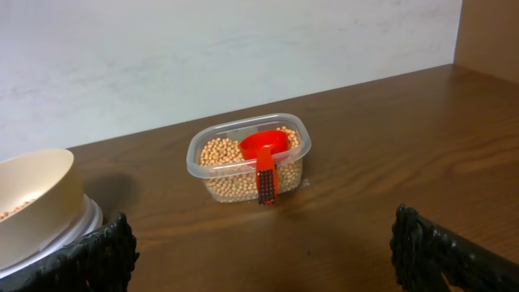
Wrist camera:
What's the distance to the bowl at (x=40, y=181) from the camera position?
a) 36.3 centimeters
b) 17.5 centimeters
a
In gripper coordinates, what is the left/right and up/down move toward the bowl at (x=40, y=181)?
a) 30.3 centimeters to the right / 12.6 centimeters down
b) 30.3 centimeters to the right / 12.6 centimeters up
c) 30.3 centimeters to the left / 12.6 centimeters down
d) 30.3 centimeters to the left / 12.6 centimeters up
c
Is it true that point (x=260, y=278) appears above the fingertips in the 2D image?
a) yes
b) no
b
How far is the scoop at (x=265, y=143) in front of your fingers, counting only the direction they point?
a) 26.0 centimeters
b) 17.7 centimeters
a
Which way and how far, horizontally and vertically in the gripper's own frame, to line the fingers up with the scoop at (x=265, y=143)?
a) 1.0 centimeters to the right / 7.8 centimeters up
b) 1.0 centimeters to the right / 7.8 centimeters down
b
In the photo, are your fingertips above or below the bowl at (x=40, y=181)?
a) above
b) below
b
